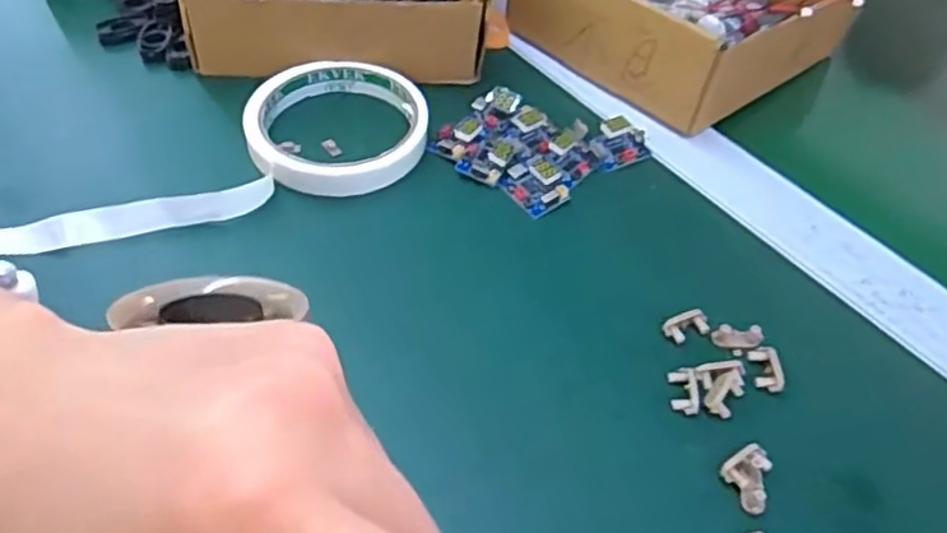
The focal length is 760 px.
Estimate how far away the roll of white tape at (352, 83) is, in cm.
39.0
